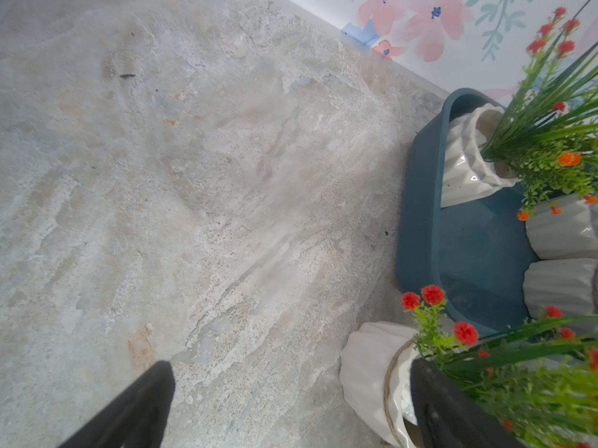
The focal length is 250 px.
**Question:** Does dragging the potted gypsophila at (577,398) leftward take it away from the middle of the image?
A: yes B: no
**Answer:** B

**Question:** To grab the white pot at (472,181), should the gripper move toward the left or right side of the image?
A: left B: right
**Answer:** B

